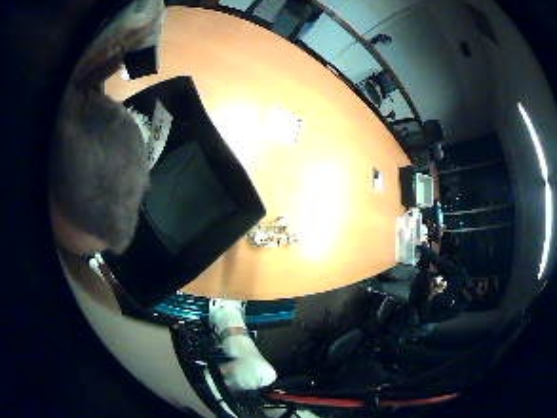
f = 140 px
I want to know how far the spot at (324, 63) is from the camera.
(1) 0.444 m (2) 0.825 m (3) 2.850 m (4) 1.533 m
4
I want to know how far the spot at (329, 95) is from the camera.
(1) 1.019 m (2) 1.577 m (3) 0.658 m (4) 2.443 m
3
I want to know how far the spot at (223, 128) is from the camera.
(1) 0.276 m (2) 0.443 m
2
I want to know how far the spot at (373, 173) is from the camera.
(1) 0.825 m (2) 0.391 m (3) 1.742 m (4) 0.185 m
1
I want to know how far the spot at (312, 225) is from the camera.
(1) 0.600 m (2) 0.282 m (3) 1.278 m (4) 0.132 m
1
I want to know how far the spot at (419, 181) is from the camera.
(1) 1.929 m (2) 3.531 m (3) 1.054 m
3
